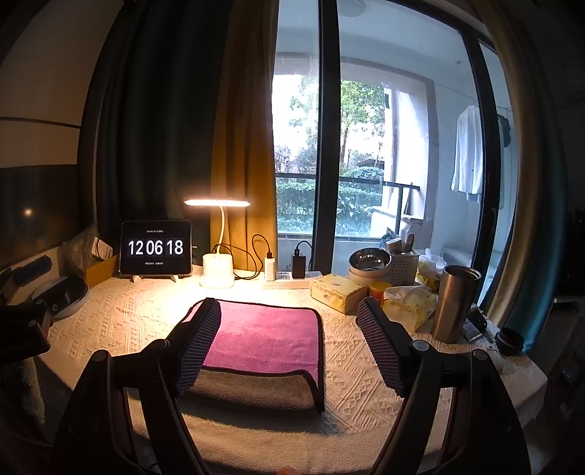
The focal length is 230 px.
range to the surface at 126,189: 625 mm
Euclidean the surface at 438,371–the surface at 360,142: 2418 mm
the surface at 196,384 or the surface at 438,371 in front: The surface at 438,371
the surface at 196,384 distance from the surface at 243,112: 645 mm
